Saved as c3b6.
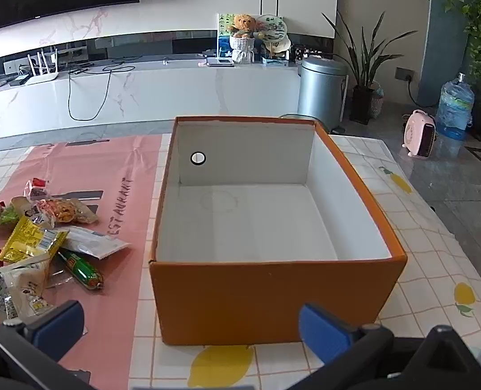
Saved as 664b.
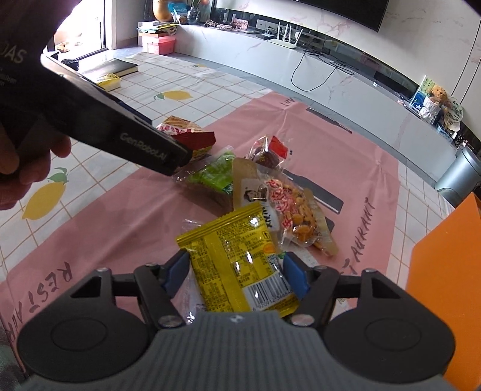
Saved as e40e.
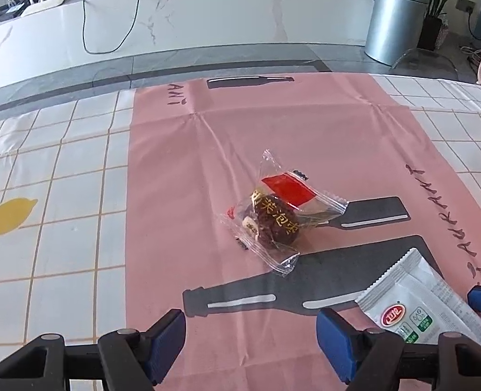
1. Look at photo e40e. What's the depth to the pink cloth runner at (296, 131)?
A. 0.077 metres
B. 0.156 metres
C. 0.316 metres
C. 0.316 metres
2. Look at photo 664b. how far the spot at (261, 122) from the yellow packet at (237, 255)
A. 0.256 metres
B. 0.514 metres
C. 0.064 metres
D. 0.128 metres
A. 0.256 metres
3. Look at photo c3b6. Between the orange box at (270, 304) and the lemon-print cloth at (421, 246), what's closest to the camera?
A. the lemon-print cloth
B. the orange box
B. the orange box
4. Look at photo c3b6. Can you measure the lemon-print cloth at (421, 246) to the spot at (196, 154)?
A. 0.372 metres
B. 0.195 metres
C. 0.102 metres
A. 0.372 metres
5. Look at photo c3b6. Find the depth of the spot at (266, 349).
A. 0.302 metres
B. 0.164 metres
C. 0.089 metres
A. 0.302 metres
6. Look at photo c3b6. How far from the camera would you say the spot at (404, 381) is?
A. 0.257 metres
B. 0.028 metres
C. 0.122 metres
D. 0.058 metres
D. 0.058 metres
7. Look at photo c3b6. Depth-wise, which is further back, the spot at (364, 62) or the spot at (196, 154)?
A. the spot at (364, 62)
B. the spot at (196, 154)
A. the spot at (364, 62)
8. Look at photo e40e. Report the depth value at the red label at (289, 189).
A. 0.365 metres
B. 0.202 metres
B. 0.202 metres
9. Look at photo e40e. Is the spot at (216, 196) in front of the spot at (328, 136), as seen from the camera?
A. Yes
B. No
A. Yes
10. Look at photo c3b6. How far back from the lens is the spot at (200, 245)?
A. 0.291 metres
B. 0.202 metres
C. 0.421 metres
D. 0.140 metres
C. 0.421 metres
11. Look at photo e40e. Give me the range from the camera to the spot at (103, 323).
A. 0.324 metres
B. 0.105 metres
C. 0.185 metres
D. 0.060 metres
C. 0.185 metres
